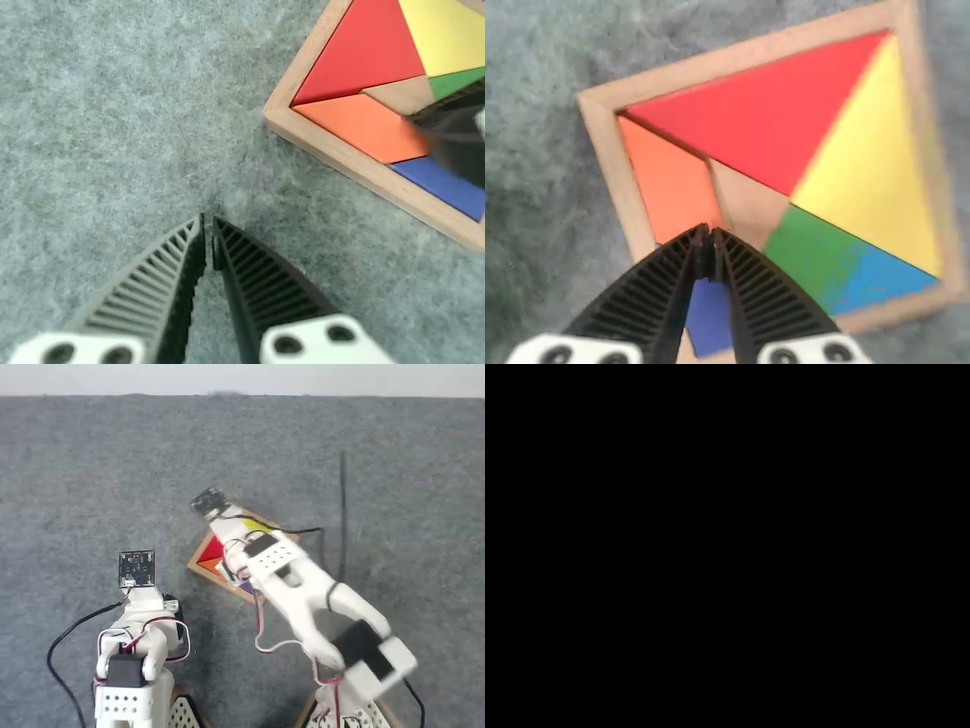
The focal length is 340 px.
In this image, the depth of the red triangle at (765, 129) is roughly 5.1 inches.
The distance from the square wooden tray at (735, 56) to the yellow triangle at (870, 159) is 2.5 inches.
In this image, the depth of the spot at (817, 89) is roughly 5.1 inches.
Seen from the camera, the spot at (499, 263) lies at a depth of 5.5 inches.
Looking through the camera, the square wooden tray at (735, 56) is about 5.1 inches away.
